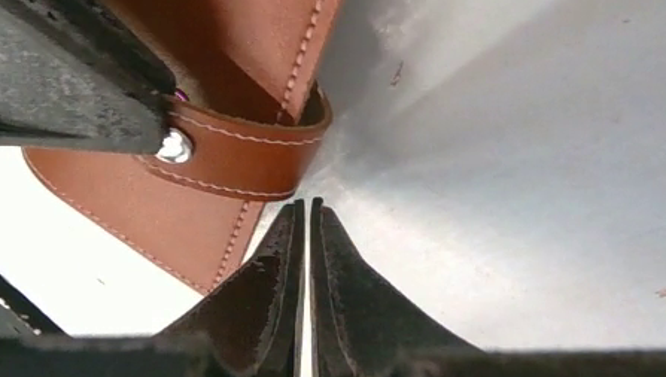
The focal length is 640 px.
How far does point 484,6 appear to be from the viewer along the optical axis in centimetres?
11.9

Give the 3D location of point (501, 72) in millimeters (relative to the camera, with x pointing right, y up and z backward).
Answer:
(33, 23, -126)

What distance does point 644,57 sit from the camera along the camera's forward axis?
0.11 metres

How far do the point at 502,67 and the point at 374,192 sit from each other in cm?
4.7

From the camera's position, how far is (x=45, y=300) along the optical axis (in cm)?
26.5

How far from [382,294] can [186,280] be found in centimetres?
8.4

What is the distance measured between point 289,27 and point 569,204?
0.238 ft

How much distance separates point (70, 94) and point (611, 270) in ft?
0.39

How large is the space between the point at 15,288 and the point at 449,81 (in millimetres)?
221

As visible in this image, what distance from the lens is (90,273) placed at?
0.24 metres

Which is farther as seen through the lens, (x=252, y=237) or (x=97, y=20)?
(x=252, y=237)

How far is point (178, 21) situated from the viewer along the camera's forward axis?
0.387 feet

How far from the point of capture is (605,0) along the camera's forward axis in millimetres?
111

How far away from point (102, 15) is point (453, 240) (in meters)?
0.10

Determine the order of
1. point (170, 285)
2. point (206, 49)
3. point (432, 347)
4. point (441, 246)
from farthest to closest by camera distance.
point (170, 285) > point (441, 246) > point (206, 49) > point (432, 347)

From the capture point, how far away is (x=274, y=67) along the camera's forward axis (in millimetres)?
116

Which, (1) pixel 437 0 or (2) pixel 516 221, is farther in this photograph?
(2) pixel 516 221

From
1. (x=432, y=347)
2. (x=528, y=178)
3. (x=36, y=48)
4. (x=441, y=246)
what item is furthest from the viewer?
(x=441, y=246)

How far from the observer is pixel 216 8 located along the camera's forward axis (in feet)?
0.37

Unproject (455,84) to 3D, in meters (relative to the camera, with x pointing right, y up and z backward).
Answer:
(0.025, 0.022, -0.132)

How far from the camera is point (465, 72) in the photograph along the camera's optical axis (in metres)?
0.13

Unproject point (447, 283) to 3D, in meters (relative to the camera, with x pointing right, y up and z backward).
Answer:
(0.029, -0.024, -0.169)
